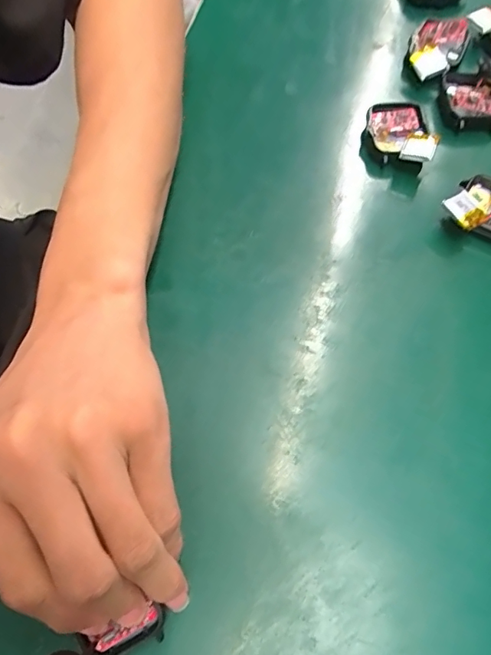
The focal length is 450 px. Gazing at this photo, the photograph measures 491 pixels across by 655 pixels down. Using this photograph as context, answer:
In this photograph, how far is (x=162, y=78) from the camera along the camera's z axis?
28.0cm

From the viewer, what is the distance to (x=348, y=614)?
0.19 m

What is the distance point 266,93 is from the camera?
33.2 centimetres

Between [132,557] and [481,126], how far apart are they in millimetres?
323

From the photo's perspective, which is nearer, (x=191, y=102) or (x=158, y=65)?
(x=158, y=65)

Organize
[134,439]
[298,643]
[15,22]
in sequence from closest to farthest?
[134,439]
[298,643]
[15,22]

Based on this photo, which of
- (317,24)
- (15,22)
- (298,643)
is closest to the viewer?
(298,643)

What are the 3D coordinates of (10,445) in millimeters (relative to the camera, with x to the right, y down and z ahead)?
(-73, 37, 136)

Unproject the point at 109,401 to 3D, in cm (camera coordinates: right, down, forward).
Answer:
(-5.0, 2.7, 16.0)

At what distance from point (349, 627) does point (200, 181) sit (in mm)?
260

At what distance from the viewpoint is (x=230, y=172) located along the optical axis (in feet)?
0.99

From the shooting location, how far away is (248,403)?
23.3 centimetres

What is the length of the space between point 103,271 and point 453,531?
202 mm

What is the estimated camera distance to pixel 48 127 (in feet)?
4.03

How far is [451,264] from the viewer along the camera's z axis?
278 millimetres

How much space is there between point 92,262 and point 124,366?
0.06 metres

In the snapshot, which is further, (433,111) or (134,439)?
(433,111)

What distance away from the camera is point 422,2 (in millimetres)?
357

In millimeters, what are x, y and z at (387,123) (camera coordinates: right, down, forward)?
(93, -133, 305)

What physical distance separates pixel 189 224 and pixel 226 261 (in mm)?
35

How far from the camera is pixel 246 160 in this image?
0.31 m

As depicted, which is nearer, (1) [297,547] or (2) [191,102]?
(1) [297,547]

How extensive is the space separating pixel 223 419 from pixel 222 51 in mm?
274
